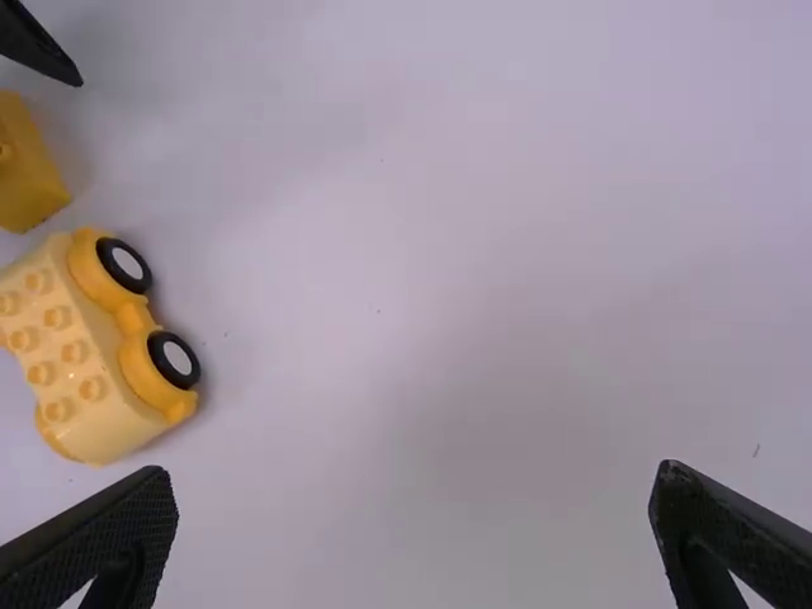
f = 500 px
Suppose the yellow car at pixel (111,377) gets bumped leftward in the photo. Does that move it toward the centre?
no
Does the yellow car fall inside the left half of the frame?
yes
